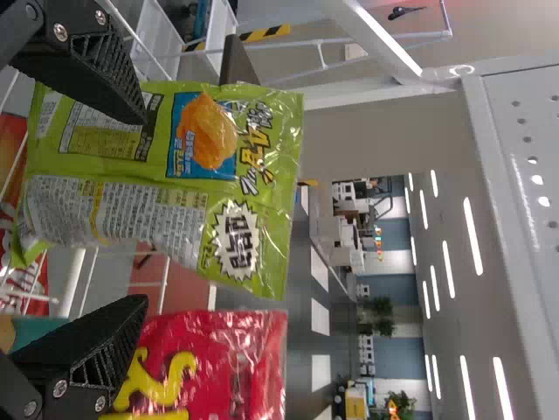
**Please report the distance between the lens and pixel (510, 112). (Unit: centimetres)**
Roughly 25.2 centimetres.

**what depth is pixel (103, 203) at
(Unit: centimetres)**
Estimated at 23.3 centimetres.

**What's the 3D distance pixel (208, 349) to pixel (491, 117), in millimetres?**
My estimate is 257 millimetres.

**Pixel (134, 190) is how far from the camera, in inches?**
Roughly 9.3 inches from the viewpoint.

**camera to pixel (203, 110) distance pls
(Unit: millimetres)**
I'd estimate 249 millimetres.

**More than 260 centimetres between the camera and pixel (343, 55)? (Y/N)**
N

